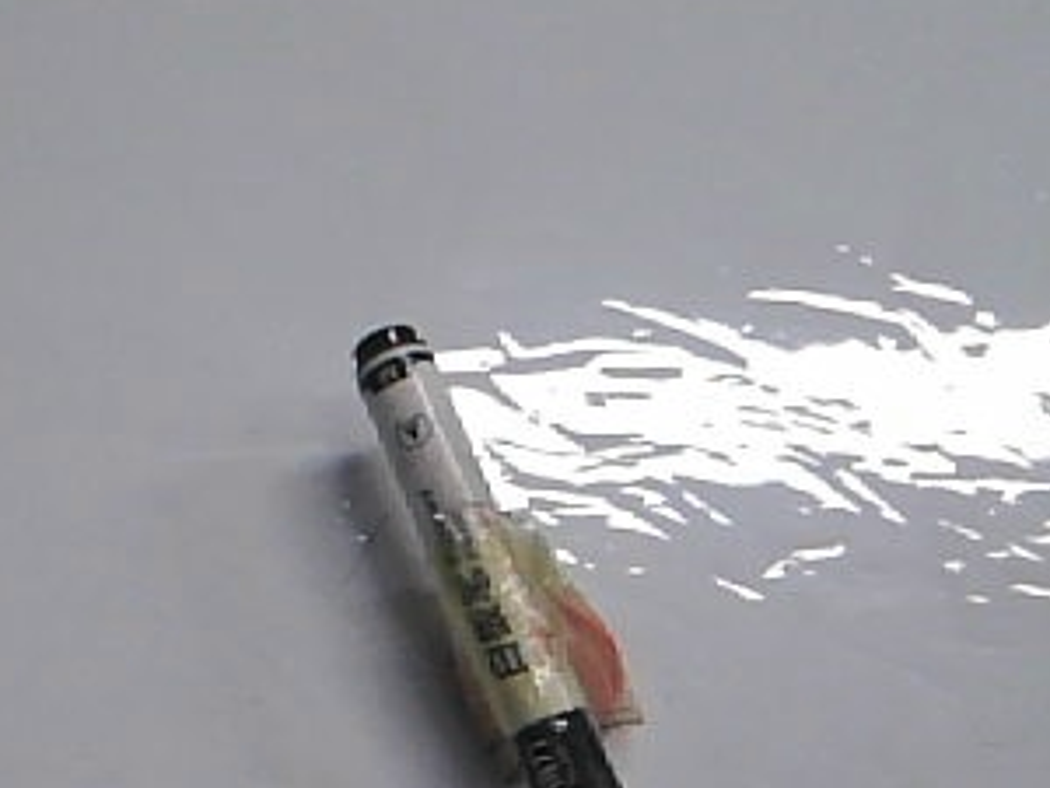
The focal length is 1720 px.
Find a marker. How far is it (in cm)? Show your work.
Location: (495, 614)
Opposite edges: (488, 706), (571, 669)
Apparent size = sqrt((571 - 488)^2 + (706 - 669)^2) = 91 px
Real size ≈ 1.5 cm
Depth = focal length * real size / apparent size = 1720 * 1.5 / 91 = 28.4 cm
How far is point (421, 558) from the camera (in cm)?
32.7
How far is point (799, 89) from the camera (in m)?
0.37
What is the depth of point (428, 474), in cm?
30.2
